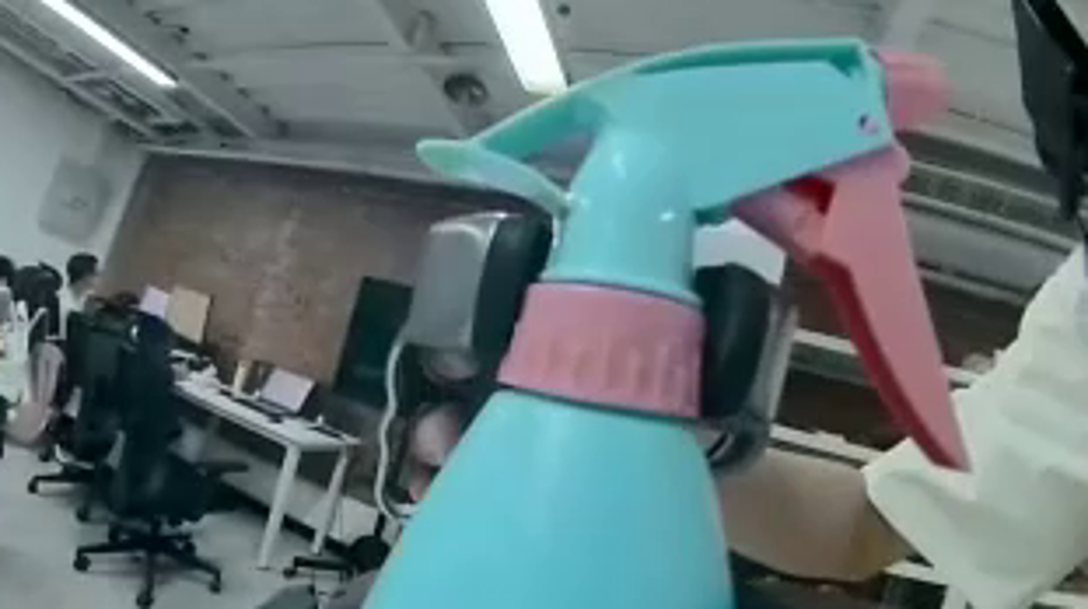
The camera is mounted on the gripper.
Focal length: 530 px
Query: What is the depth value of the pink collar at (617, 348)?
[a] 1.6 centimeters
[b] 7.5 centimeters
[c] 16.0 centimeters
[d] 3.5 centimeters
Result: b
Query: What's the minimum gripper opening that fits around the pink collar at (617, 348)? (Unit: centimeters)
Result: 1.7 centimeters
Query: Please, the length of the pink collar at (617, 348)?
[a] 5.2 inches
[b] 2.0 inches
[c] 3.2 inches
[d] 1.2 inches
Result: d
